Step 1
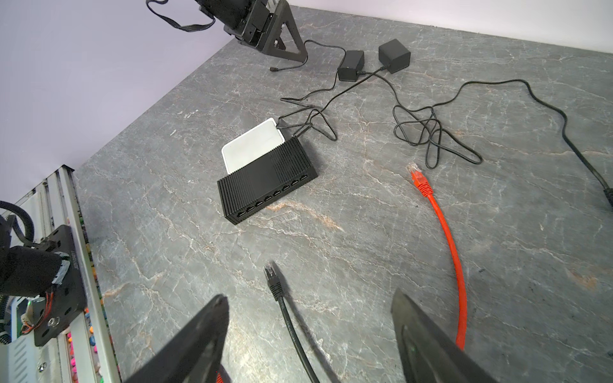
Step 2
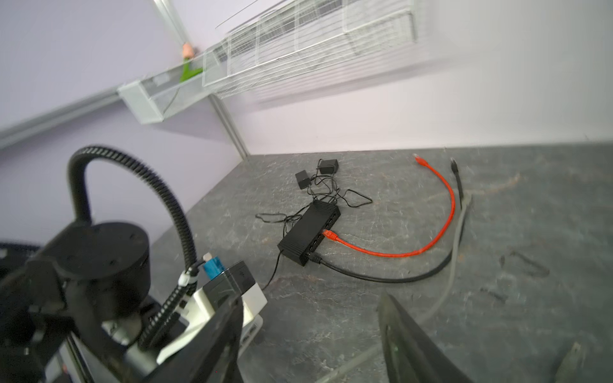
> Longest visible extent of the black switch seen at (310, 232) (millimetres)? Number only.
147
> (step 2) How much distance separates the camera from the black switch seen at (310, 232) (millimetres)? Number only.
444
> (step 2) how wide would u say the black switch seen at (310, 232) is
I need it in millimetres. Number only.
70
